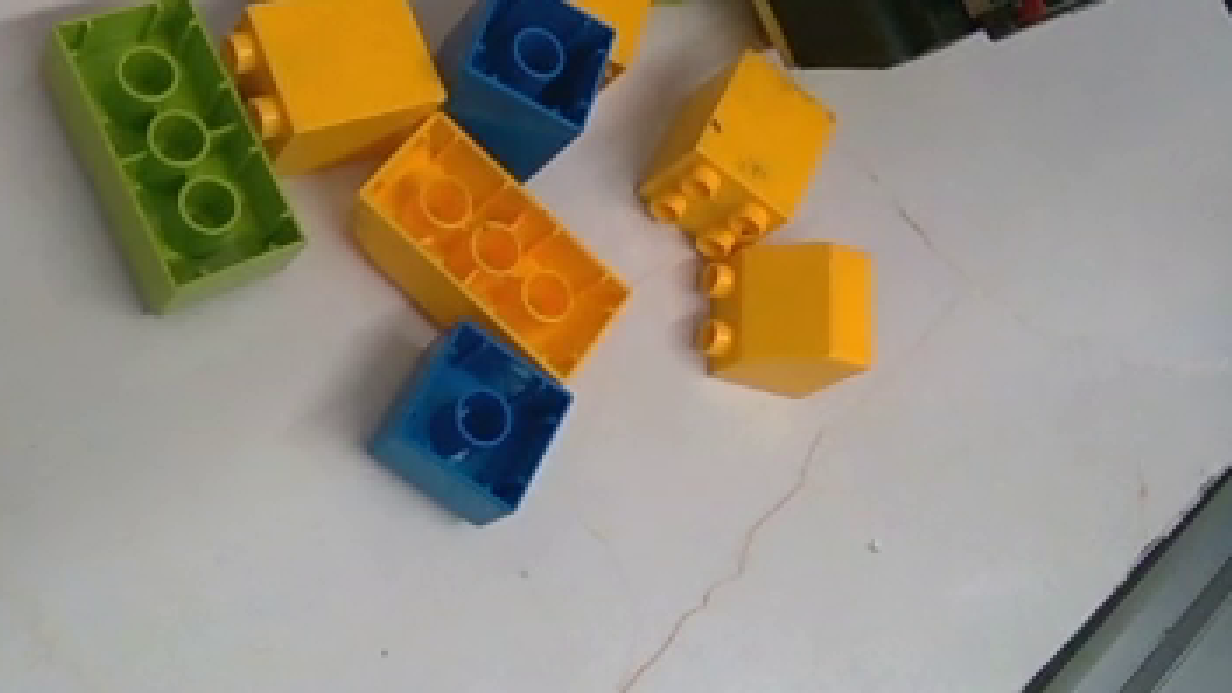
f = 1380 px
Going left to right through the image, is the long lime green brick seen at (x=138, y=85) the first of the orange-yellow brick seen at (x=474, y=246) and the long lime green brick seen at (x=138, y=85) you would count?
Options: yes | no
yes
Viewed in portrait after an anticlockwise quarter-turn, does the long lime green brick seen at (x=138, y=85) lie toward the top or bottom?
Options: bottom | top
bottom
